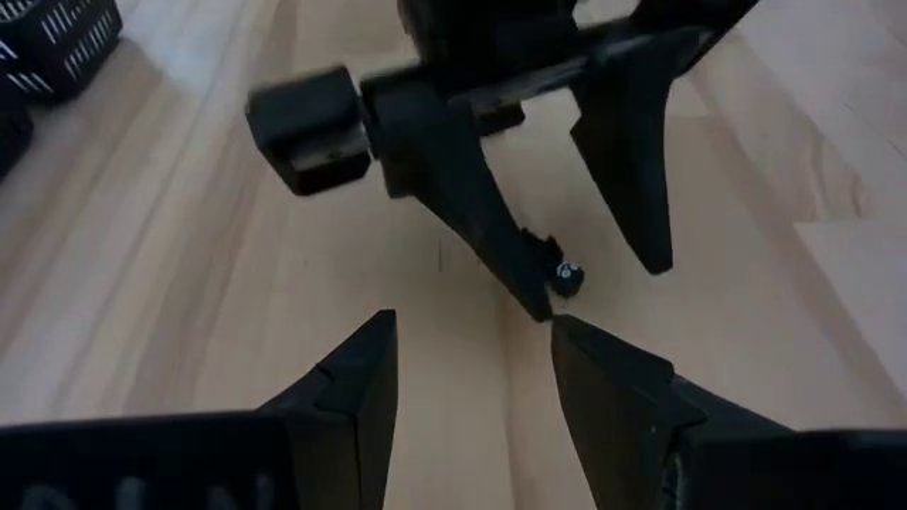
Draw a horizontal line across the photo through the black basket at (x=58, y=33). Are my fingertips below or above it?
In the photo, the fingertips are below the black basket at (x=58, y=33).
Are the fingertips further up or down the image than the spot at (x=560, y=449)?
In the image, the fingertips appear further up.
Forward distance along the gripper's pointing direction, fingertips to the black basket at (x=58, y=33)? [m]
About 0.201 m along the axis.
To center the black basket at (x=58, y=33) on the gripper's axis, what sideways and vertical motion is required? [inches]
Move the gripper 9.7 in left and 3.5 in up.
